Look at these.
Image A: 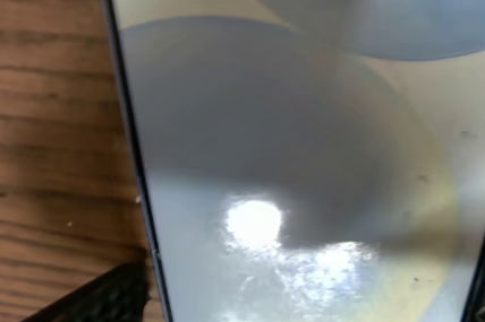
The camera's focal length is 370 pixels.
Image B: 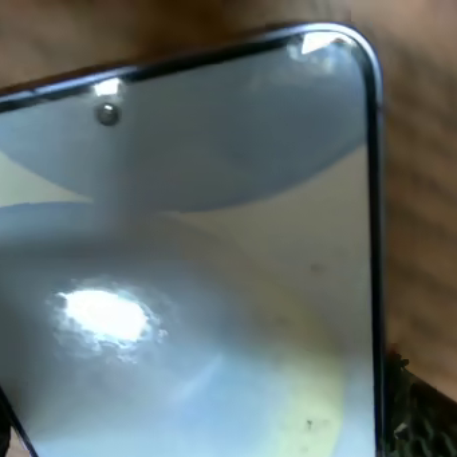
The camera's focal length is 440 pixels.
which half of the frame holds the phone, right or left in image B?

left

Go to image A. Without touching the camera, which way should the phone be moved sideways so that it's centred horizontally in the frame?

left

